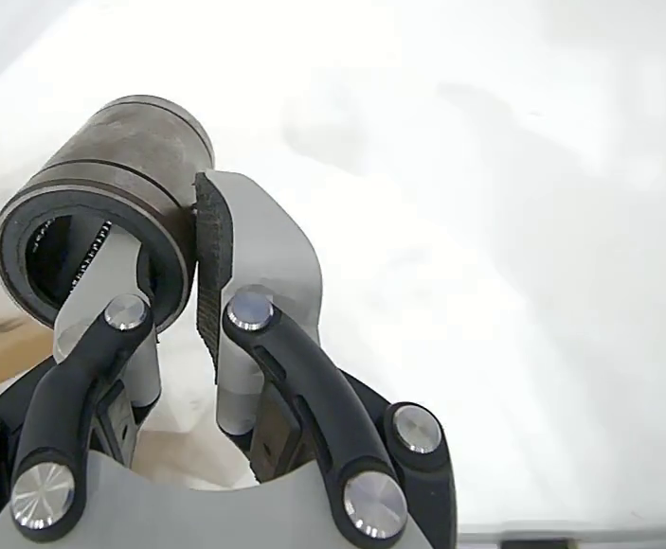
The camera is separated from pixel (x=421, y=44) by 22.6 centimeters.
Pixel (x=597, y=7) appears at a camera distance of 20.0 centimeters.
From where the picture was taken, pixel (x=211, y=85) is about 26.9 centimeters away.
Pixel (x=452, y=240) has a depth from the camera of 25.1 centimeters.
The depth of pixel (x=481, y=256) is 24.8 centimeters.
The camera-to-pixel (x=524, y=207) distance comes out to 23.5 centimeters.
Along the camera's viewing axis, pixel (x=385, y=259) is 26.6 centimeters out.
